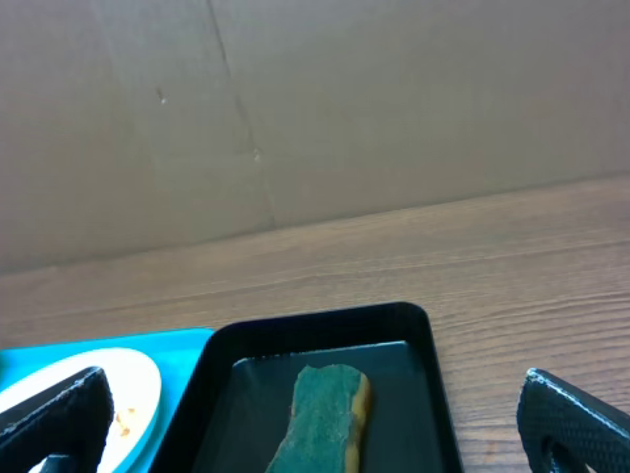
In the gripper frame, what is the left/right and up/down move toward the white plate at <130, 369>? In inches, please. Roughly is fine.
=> Left: 7 in and down: 8 in.
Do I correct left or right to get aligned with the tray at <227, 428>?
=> Left.
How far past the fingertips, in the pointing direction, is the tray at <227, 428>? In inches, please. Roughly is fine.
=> 6 in.
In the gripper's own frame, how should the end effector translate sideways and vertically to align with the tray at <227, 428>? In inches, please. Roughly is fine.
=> Left: 3 in and down: 8 in.
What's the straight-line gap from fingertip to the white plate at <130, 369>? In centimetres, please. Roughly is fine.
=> 34 cm.
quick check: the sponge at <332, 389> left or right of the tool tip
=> Right.
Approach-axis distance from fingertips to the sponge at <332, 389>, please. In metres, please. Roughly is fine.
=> 0.15 m.
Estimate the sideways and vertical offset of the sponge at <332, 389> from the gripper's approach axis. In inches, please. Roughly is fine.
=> Right: 1 in and down: 6 in.
